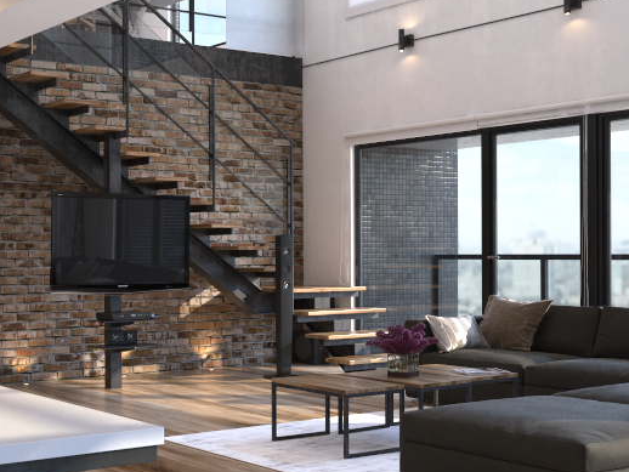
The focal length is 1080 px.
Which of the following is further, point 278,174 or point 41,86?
point 278,174

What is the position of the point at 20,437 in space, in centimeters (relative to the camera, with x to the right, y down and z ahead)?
(-57, 39, 203)

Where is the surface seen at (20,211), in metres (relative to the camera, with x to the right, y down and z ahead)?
(-2.41, -0.20, 8.65)

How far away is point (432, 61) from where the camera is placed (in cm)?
918

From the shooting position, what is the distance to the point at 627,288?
7.81 m

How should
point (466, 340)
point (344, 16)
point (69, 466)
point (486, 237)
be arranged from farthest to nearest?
point (344, 16)
point (486, 237)
point (466, 340)
point (69, 466)

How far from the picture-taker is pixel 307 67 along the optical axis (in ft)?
34.4

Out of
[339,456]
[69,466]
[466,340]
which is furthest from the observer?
[466,340]

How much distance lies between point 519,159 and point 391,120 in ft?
4.65

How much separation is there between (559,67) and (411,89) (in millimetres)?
1557

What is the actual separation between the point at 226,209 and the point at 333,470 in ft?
16.5

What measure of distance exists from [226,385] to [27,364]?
1.66m

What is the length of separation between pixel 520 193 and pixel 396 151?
4.72ft

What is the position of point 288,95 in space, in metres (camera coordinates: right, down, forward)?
(-0.26, -1.36, 10.42)

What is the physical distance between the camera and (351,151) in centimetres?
999

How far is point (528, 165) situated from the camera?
335 inches

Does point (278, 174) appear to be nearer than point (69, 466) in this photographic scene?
No

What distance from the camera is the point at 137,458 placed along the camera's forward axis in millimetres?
2140

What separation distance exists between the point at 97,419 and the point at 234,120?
22.0 ft

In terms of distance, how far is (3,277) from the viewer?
855cm

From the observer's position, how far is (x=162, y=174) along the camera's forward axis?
9.51 m

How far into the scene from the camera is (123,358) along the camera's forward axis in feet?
30.3

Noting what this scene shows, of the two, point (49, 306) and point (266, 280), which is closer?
point (49, 306)
